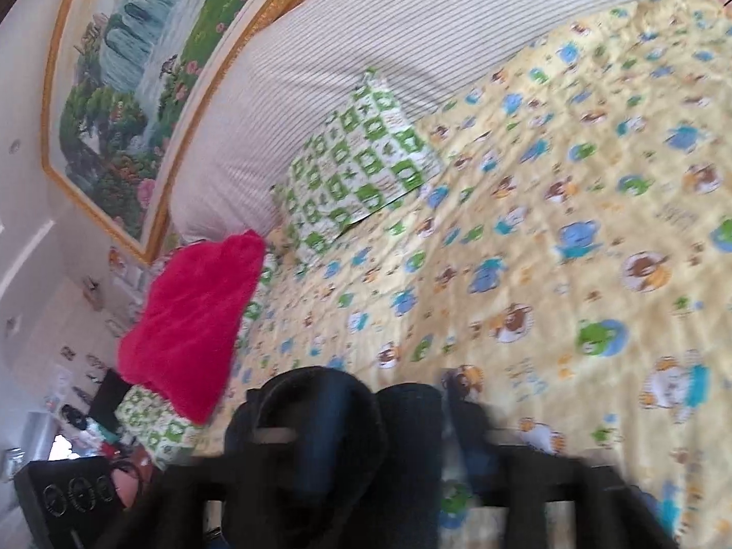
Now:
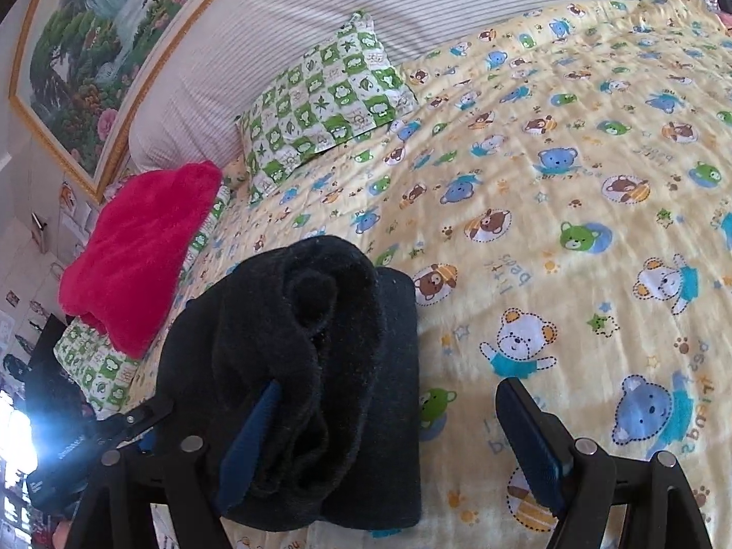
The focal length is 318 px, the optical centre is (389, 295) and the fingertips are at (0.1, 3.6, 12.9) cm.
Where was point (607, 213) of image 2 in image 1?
[624, 306]
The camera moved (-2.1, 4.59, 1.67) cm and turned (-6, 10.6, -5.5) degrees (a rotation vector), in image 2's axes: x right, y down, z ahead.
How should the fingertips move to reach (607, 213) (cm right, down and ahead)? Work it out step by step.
Match in image 1: (624, 306)
Lens distortion: too large to triangulate
Depth by eye ~ 14.0 cm
Right of the camera ~ 12.0 cm
Down from the camera ~ -4.5 cm
From the fingertips = (right, down, depth) - fingertips = (12.0, -4.5, 14.0) - (0.1, 3.6, 12.9) = (11.9, -8.1, 1.1) cm
Between the fingers? no
